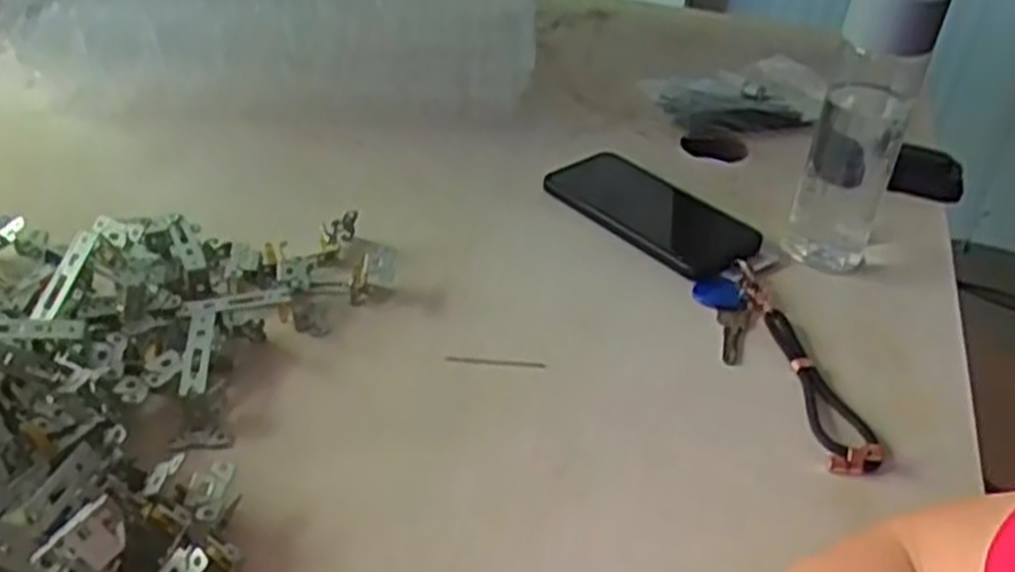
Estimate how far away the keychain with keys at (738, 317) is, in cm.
56.6
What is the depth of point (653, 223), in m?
0.679
